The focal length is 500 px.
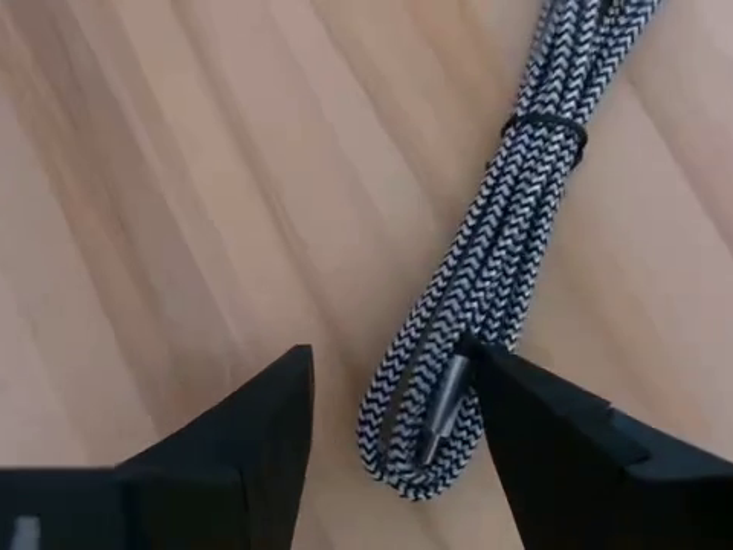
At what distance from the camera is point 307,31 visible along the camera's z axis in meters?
0.132

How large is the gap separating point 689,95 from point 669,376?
72mm

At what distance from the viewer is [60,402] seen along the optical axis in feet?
0.413

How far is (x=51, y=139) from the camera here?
131 mm

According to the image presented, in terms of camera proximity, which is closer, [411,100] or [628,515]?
[628,515]

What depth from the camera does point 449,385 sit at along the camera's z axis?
113mm

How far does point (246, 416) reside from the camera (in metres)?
0.070

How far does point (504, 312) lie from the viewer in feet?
0.383

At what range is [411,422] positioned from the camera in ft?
0.372

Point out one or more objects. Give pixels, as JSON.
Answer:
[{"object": "grey braided USB-C cable", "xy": [512, 229]}]

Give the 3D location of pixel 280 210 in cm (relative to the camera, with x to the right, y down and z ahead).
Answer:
(-2.2, -1.7, 12.9)

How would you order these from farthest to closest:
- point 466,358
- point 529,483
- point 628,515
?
point 466,358, point 529,483, point 628,515

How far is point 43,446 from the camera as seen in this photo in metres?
0.125

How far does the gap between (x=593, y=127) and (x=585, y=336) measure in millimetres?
54

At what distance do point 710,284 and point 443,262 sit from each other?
0.224 ft

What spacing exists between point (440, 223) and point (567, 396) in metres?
0.060

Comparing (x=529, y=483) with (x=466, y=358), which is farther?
(x=466, y=358)

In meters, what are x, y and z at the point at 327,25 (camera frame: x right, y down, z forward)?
(-0.010, -0.067, 0.132)
